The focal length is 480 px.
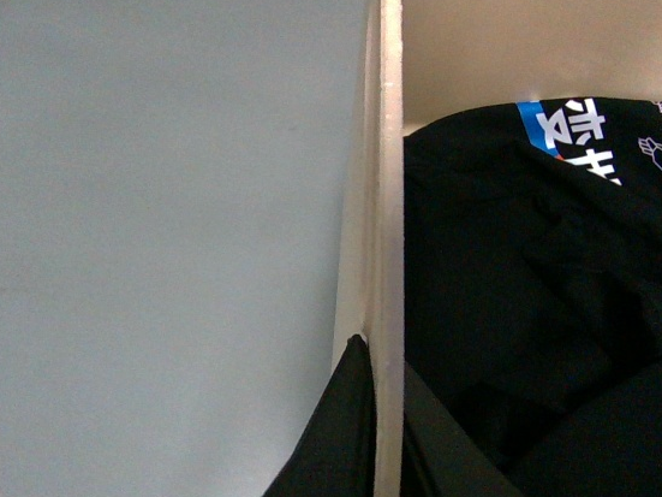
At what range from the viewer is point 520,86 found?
25.7 cm

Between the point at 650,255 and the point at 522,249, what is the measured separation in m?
0.064

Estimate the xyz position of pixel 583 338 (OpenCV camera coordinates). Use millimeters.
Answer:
(125, 45, 239)

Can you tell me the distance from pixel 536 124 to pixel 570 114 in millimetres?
19

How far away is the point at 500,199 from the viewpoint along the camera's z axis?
26.9 cm

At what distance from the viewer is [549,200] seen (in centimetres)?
26.6

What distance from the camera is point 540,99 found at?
268mm

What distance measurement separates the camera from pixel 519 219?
0.873ft

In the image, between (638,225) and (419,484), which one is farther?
(638,225)

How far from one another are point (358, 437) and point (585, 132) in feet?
0.848

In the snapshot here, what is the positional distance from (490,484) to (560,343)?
19.9cm

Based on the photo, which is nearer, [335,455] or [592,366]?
[335,455]

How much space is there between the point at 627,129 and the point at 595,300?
0.101 metres

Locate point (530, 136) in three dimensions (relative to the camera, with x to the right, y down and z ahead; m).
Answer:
(0.110, -0.062, 0.269)

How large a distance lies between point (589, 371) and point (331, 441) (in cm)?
20.7

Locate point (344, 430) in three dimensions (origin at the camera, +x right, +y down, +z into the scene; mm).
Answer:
(2, 27, 70)

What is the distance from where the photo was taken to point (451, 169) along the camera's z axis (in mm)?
269

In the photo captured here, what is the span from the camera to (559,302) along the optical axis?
24.9 centimetres

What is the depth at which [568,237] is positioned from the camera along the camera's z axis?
0.257 metres

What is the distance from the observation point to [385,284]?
0.245 feet

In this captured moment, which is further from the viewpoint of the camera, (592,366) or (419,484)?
(592,366)
